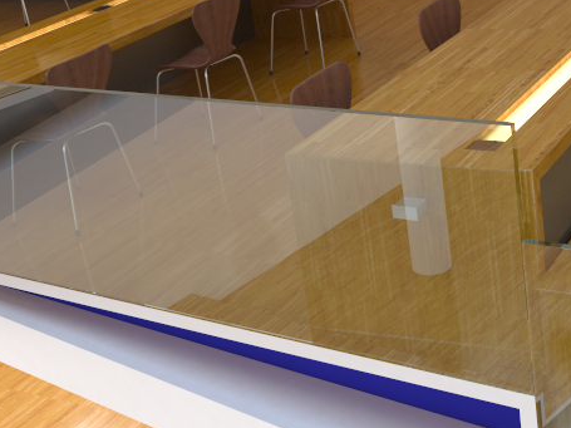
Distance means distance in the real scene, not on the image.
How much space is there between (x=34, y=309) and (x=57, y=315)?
0.11 meters

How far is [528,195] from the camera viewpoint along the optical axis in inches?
115

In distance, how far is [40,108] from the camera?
12.4 feet

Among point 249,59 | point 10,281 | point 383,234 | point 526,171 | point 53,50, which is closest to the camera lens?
point 526,171

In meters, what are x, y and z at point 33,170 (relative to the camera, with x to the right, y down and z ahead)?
(-0.89, -0.16, 3.94)

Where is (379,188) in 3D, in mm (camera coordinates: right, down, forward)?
(259, -70, 3054)

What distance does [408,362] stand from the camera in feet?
10.7

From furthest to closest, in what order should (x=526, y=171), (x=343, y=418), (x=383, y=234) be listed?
(x=343, y=418) > (x=383, y=234) > (x=526, y=171)

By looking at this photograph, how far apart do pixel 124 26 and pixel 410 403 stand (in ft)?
8.08

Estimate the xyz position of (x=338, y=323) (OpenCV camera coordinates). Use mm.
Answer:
(158, 322, 3352)

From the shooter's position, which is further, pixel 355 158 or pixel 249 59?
pixel 249 59

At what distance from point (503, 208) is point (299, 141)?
637mm

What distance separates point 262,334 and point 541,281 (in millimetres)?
1029

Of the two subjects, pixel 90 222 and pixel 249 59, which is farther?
pixel 249 59

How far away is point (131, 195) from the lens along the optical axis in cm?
368

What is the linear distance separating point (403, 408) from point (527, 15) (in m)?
1.68

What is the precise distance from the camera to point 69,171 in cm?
382

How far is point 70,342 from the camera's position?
4.14 meters

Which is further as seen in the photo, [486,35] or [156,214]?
[486,35]

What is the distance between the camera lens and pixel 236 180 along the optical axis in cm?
337

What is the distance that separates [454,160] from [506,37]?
140cm

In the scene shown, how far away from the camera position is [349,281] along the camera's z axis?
326 cm

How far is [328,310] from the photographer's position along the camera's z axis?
336cm
